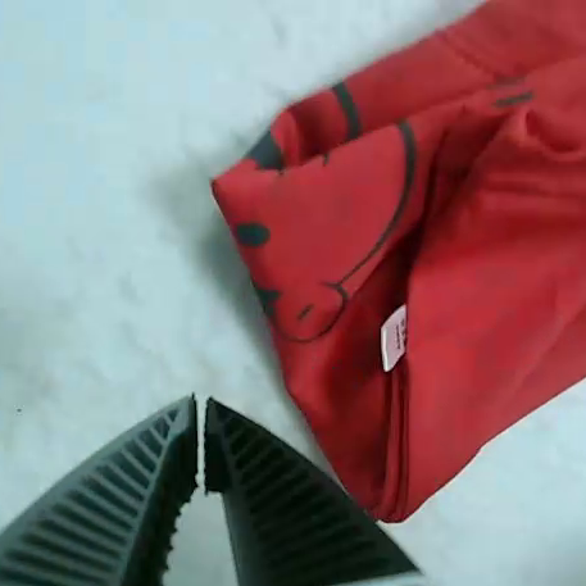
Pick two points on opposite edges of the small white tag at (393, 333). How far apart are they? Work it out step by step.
Real size ≈ 1.8 cm
Endpoints: (393, 312), (393, 367)
Size in the image = 367 - 312 = 55 px
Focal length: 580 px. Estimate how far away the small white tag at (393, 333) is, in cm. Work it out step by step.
Distance from the camera = focal length · real size / size in the image = 580 · 1.8 / 55 = 19.0 cm
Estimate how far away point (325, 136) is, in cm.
19.7
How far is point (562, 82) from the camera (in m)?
0.177
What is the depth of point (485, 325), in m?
0.191
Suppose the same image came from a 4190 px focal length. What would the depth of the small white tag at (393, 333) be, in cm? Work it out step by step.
Distance from the camera = focal length · real size / size in the image = 4190 · 1.8 / 55 = 137.1 cm
